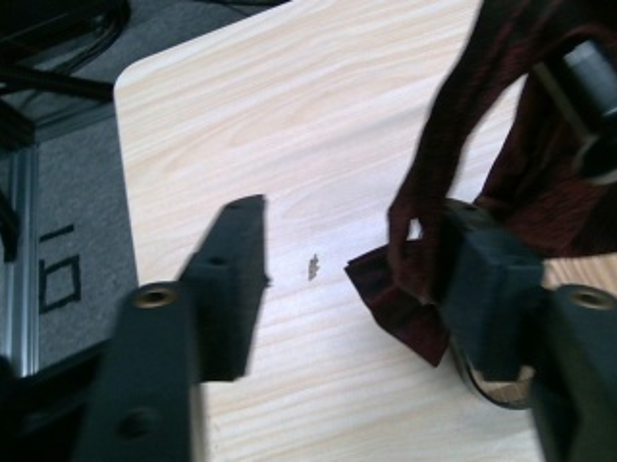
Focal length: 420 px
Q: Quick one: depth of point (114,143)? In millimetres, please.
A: around 1182 millimetres
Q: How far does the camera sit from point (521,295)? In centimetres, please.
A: around 7.8 centimetres
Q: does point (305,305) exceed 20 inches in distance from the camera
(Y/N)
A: N
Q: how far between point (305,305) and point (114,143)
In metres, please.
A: around 1.118 metres
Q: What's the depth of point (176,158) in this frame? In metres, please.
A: around 0.307 metres
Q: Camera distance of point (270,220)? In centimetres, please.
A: around 27.3 centimetres
